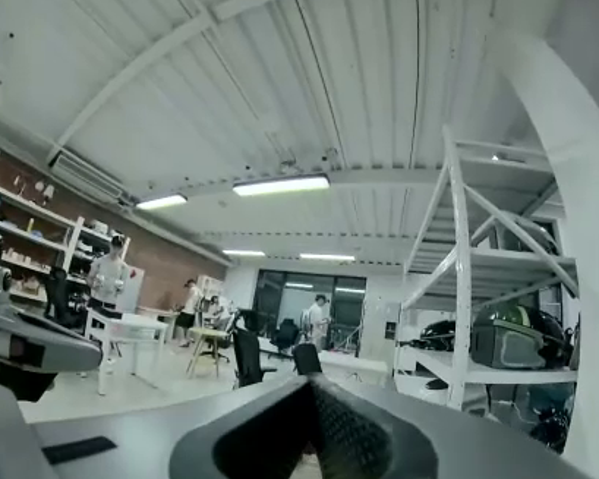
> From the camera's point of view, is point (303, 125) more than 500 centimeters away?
No.
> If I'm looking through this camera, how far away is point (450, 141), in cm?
Roughly 79.2 centimeters from the viewpoint.
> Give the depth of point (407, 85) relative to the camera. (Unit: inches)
Somewhere near 58.1 inches.
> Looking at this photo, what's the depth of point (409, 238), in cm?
It's about 396.0 centimeters away.
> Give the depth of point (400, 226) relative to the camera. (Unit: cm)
It's roughly 363.5 centimeters from the lens.
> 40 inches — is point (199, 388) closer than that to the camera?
No.
